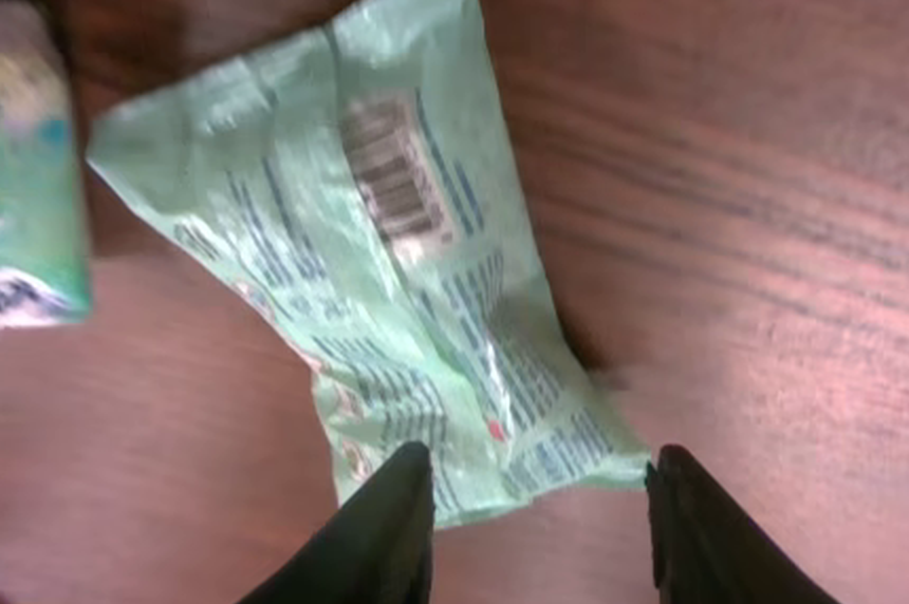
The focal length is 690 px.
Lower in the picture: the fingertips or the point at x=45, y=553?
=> The point at x=45, y=553.
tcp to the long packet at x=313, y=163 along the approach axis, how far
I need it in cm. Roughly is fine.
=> About 5 cm.
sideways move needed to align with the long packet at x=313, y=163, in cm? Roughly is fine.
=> 4 cm left.
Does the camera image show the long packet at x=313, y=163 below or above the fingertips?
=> Above.
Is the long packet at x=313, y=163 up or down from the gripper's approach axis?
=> Up.
